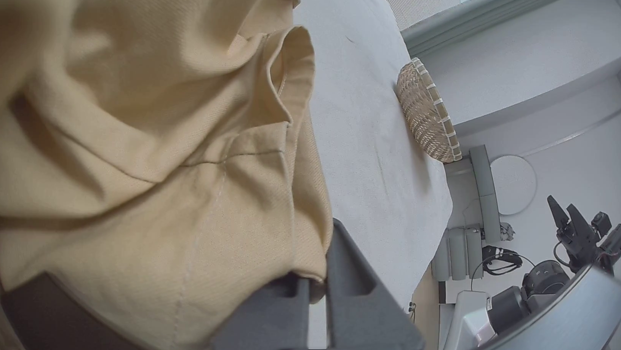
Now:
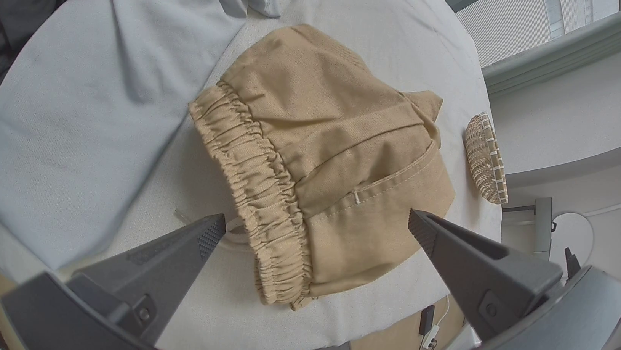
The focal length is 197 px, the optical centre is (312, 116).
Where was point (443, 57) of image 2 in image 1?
[358, 3]
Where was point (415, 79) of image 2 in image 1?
[321, 13]
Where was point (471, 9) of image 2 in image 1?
out of view
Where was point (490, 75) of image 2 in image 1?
[408, 38]
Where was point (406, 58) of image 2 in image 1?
out of view
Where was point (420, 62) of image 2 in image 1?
out of view
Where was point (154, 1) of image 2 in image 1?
out of view
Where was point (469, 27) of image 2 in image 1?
out of view
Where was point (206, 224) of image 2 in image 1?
on the gripper
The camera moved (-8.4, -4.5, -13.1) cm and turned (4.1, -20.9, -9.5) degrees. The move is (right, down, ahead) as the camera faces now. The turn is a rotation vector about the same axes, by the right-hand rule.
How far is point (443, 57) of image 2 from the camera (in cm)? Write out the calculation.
Same point in image 1: (358, 3)
Lens distortion: too large to triangulate
Depth by eye ≈ 55.4 cm
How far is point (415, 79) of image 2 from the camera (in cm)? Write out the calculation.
Same point in image 1: (321, 13)
Lens distortion: too large to triangulate
Depth by eye ≈ 38.8 cm
